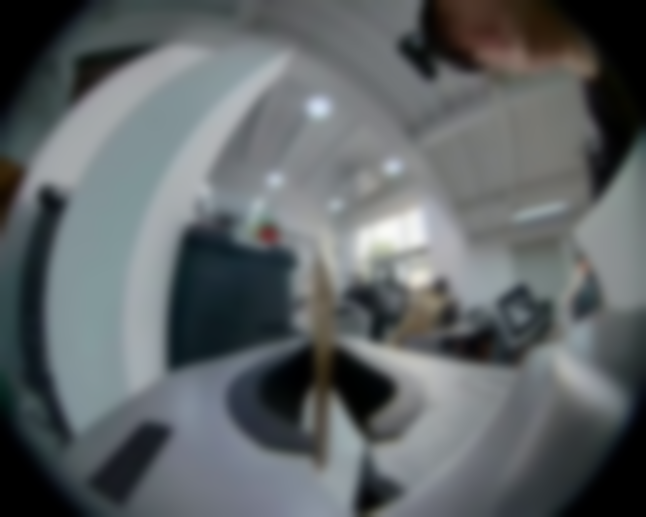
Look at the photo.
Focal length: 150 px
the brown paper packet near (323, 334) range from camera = 8.3 cm
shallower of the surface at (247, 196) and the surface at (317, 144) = The surface at (317, 144)
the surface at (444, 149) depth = 139.4 cm
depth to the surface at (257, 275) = 55.2 cm
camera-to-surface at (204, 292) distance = 42.1 cm
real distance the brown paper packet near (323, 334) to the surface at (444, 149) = 250.0 cm
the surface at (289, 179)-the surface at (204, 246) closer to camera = The surface at (204, 246)
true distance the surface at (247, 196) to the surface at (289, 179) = 182.5 cm
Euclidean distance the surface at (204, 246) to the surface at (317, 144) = 552.6 cm
